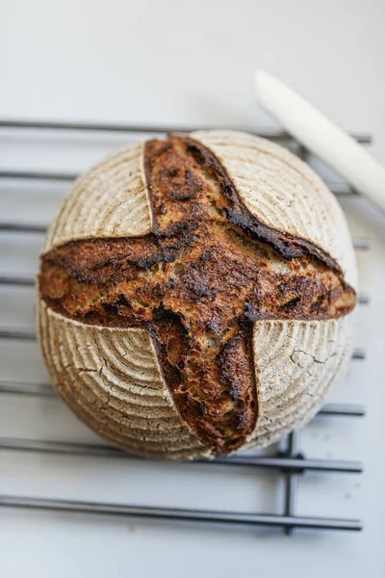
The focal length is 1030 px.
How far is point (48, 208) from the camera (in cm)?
82.6
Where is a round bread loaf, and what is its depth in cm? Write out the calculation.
Location: (196, 296)
Edge pixels: (115, 443), (277, 145)
Apparent size = √((277 - 115)² + (443 - 145)²) = 339 px
Real size ≈ 22.0 cm
Distance = focal length · real size / apparent size = 1030 · 22.0 / 339 = 66.8 cm
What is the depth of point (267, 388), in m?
0.669
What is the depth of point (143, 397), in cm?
67.2
